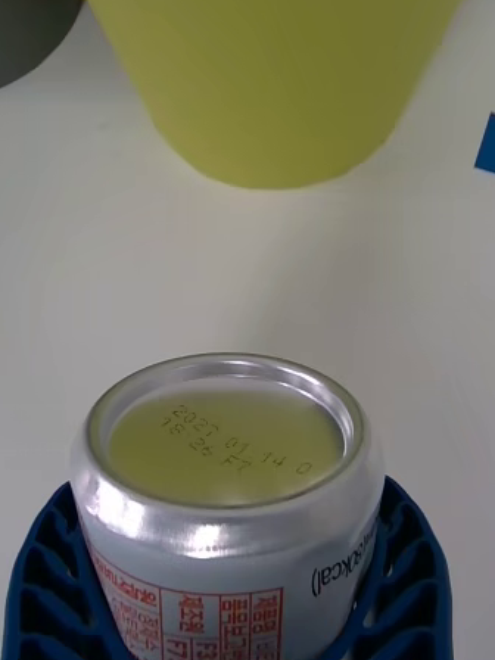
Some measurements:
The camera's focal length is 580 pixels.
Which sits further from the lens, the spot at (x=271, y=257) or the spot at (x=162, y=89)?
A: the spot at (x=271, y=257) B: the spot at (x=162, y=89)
A
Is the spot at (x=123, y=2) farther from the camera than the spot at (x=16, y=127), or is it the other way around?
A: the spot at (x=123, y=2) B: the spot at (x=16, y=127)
B
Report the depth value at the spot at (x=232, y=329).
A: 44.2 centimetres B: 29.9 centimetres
B
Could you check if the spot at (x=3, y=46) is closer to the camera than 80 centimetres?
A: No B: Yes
B
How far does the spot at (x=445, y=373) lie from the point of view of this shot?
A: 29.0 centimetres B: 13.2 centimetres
A
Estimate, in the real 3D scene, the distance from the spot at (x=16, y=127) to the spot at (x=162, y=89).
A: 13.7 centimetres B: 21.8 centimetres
A
